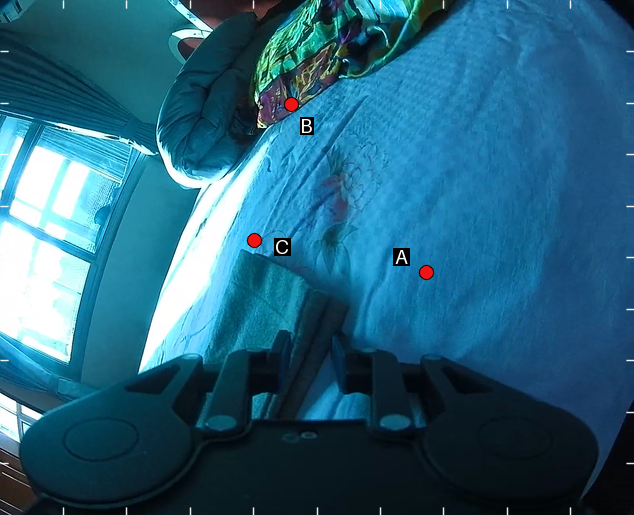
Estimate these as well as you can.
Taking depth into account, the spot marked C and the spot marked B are twenty-five centimetres apart.
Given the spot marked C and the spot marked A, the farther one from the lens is the spot marked C.
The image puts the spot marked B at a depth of forty-two centimetres.
